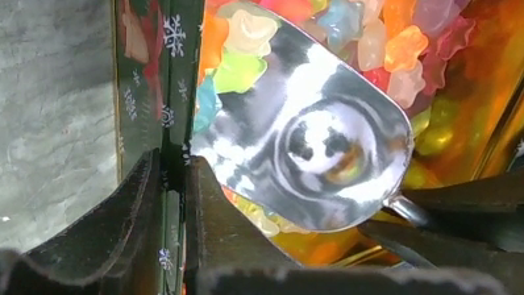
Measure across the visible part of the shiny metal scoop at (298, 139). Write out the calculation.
Real span ≈ 5.7 cm
Opposite edges: (263, 206), (341, 61)
Span in the image = √((341 − 263)² + (206 − 61)²) = 165 px
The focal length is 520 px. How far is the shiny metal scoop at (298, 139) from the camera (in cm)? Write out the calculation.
Distance = focal length × real span ÷ span in the image = 520 × 5.7 ÷ 165 = 18.0 cm
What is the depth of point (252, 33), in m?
0.161
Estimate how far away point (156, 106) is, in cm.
13.6
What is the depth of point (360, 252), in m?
0.239
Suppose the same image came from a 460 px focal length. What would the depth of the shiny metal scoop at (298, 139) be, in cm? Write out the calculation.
Distance = focal length × real span ÷ span in the image = 460 × 5.7 ÷ 165 = 15.9 cm
